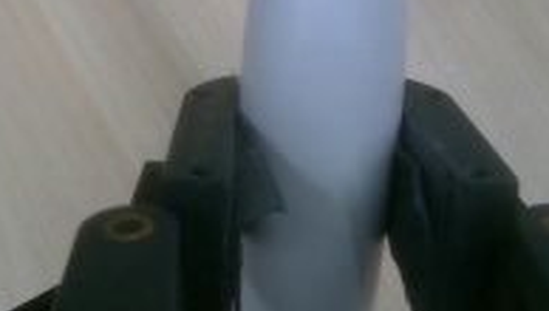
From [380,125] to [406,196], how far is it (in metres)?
0.01

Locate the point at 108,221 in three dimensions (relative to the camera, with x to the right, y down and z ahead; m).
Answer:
(-0.019, 0.007, 0.070)

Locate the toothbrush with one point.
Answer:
[324,43]

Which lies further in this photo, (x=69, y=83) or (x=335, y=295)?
(x=69, y=83)

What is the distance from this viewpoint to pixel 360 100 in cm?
8.5

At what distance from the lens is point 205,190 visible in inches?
2.85

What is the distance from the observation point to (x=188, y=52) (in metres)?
0.18

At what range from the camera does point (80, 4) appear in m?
0.18

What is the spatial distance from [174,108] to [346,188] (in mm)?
101

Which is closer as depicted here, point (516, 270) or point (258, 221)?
point (516, 270)

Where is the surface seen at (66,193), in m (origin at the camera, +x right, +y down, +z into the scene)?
(-0.060, 0.011, 0.177)

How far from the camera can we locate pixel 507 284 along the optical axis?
74 millimetres

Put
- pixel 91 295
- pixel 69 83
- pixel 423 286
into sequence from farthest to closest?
1. pixel 69 83
2. pixel 423 286
3. pixel 91 295

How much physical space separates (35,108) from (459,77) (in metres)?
0.13

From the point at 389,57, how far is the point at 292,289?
0.04 metres

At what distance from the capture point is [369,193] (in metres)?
0.09

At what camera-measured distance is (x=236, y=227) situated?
0.08 meters

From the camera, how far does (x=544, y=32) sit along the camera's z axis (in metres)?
0.18
